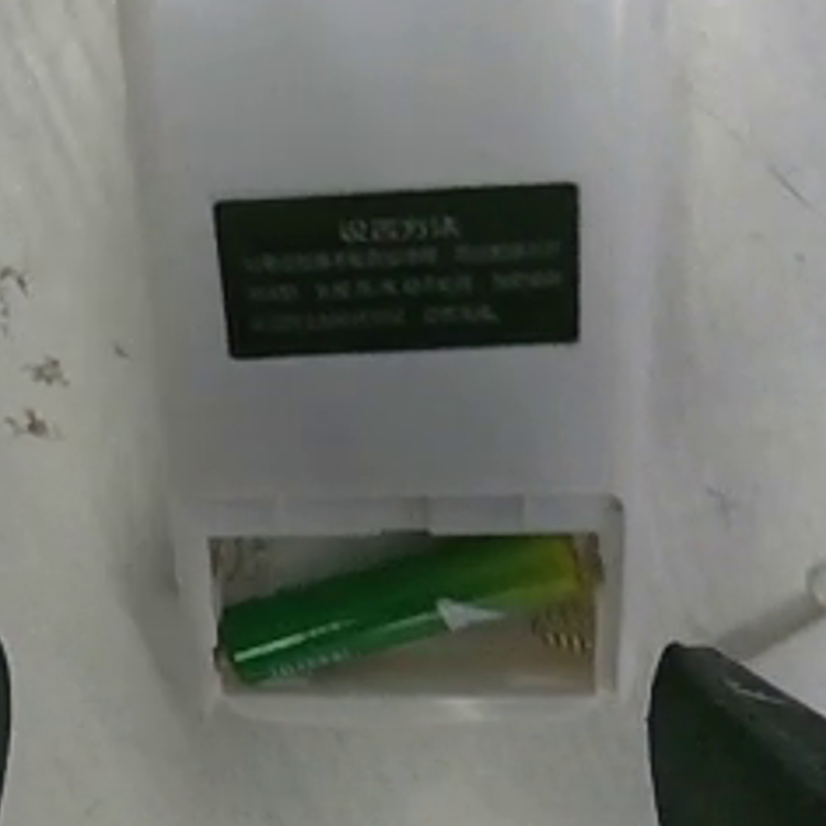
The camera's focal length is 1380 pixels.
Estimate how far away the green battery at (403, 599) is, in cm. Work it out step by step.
True span: about 4.4 cm
Edges: (222, 648), (577, 553)
Span in the image = sqrt((577 - 222)^2 + (648 - 553)^2) = 367 px
Depth = focal length * true span / span in the image = 1380 * 4.4 / 367 = 16.5 cm
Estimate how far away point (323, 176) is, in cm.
13.7
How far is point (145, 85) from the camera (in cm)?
13.5
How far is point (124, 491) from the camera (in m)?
0.17
